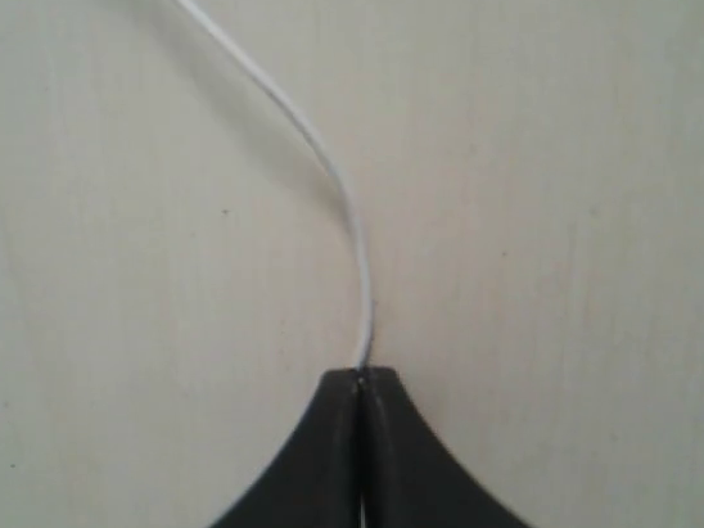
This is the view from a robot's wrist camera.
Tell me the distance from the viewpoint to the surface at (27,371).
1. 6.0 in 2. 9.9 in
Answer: 1.
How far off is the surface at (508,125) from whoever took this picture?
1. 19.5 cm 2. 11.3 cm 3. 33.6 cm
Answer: 2.
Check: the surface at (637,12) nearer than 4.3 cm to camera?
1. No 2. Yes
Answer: 1.
